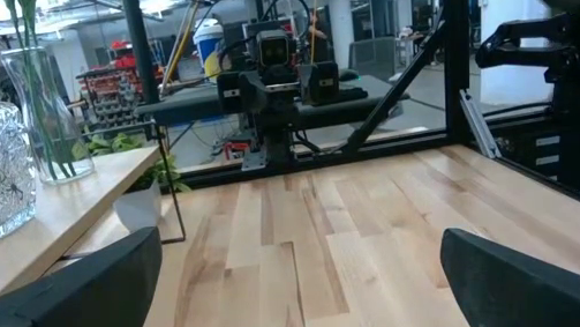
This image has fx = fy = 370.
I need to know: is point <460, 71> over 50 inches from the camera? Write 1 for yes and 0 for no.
0
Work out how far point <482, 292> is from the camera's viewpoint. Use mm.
91 millimetres or so.
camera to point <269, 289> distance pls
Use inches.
About 12.7 inches from the camera.
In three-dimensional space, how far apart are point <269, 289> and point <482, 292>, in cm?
Estimated: 25.5 centimetres.
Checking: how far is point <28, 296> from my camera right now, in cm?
Roughly 6.2 centimetres from the viewpoint.
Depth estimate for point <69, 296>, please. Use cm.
I'd say 6.3 centimetres.
